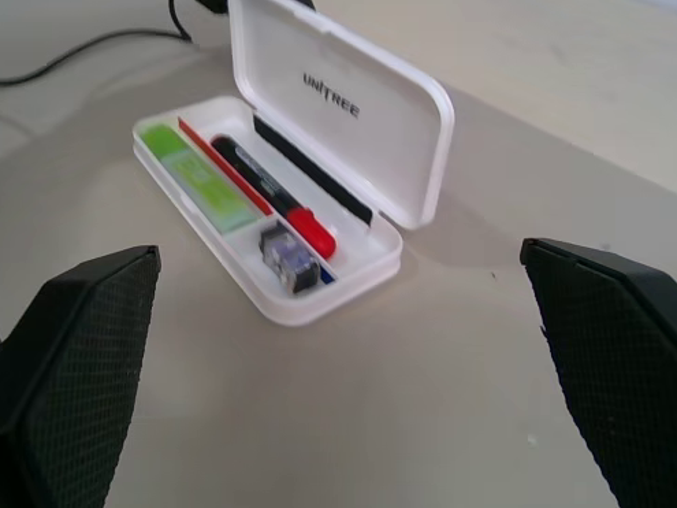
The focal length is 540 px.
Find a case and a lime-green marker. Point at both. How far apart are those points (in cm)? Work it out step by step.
Case: at (359, 110), depth ≈ 29.8 cm
Lime-green marker: at (216, 197), depth ≈ 31.8 cm
Offset across the image ≈ 9.5 cm
Depth offset = 31.8 - 29.8 = 2.0 cm
Straight-line distance = √(offset across the image² + depth offset²) = √(9.5² + 2.0²) = 9.7 cm
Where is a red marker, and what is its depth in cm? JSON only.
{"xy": [298, 215], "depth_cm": 30.2}
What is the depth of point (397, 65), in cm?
26.2
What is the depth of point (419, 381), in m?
0.243
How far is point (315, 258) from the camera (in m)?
0.277
